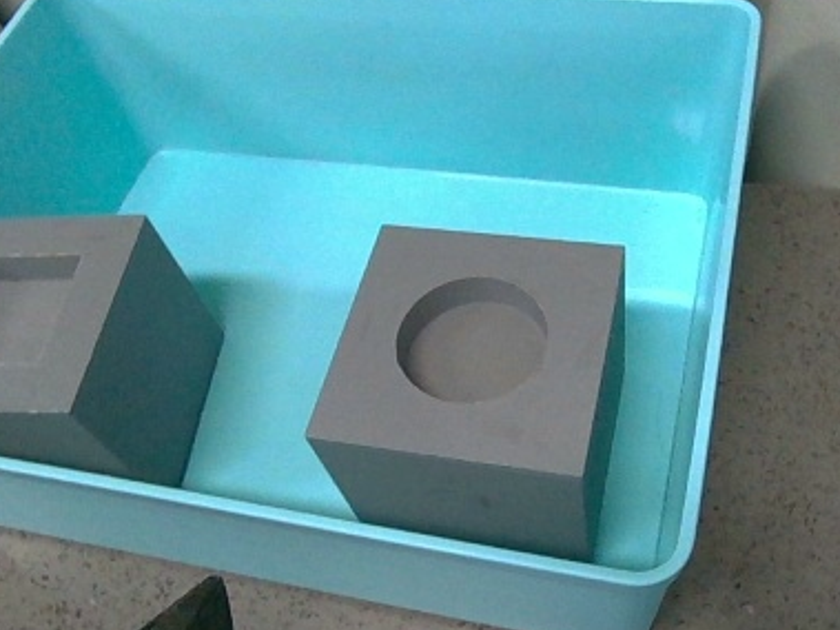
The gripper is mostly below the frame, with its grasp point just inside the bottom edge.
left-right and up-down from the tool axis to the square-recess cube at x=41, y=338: left by 18 centimetres, down by 8 centimetres
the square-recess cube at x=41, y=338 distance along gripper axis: 22 centimetres
